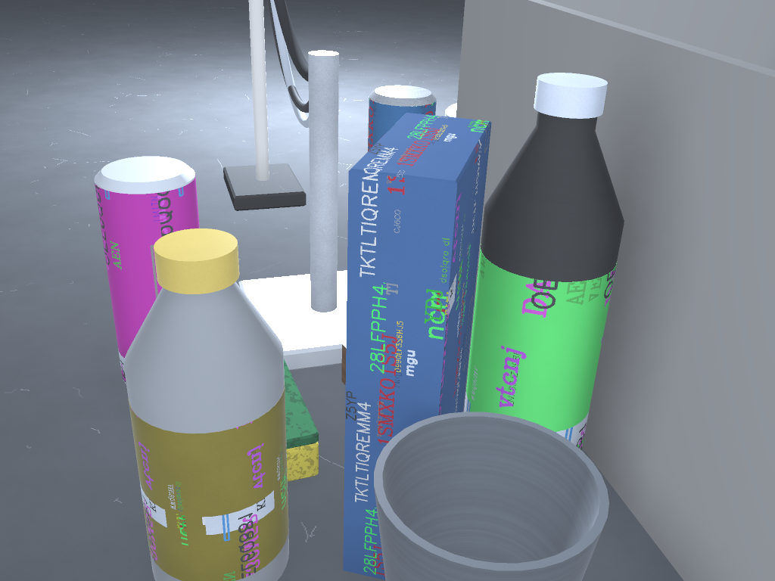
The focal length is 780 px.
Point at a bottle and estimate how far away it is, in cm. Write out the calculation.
Position in the image: (209, 419)
Edge pixels: (130, 407), (285, 403)
Size in pixels = √((285 - 130)² + (407 - 403)²) = 155 px
True size ≈ 5.9 cm
Distance from the camera = focal length × true size / size in pixels = 780 × 5.9 / 155 = 29.7 cm
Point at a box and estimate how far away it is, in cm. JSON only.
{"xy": [407, 298], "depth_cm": 28.0}
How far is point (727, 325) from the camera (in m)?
0.309
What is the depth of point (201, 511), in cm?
30.4
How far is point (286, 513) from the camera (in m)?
0.341
